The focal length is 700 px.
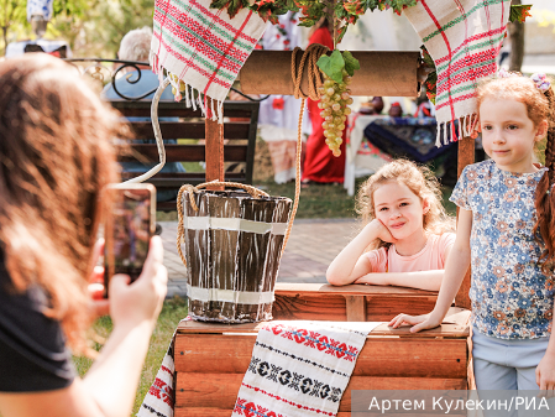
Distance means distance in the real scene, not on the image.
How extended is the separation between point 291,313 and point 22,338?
1.78 meters

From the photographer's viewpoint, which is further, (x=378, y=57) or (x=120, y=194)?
(x=378, y=57)

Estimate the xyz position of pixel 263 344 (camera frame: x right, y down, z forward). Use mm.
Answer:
(-43, 433, 2226)

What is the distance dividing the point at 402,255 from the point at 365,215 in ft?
0.88

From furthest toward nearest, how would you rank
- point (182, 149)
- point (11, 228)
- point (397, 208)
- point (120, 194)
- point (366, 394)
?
point (182, 149)
point (397, 208)
point (366, 394)
point (120, 194)
point (11, 228)

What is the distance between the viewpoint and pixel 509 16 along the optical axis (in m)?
2.44

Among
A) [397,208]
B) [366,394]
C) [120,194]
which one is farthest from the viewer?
[397,208]

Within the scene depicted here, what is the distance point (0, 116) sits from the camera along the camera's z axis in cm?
106

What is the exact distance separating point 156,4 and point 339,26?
2.11ft

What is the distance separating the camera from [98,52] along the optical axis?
1472cm

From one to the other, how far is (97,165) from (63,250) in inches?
5.9

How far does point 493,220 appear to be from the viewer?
2166 mm

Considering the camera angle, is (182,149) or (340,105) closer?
(340,105)

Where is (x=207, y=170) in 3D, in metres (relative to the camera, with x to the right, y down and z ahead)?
(-0.27, -0.15, 2.70)

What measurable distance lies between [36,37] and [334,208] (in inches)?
171

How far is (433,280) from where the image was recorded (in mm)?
2559

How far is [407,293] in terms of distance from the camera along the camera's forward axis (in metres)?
2.58

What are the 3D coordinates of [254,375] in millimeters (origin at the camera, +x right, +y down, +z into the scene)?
(-74, 529, 2218)

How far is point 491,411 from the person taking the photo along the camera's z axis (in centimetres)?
220

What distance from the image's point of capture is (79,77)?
1.16m

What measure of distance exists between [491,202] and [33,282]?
1.55m

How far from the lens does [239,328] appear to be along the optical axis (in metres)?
2.27

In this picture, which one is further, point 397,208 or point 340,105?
point 397,208
